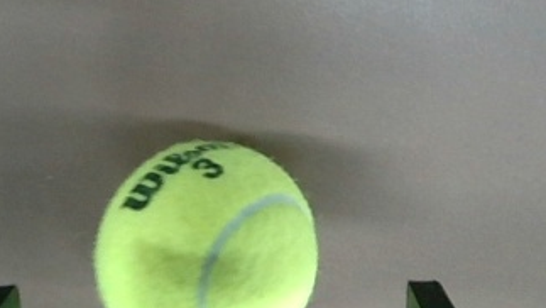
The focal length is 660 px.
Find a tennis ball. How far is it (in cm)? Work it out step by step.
Position in the image: (207, 241)
Edge pixels: (95, 255), (316, 255)
Size in pixels = 316 - 95 = 221 px
True size ≈ 6.4 cm
Depth = focal length × true size / size in pixels = 660 × 6.4 / 221 = 19.1 cm
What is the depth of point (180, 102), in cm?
22.2
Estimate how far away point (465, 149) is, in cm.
23.0
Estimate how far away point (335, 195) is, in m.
0.23
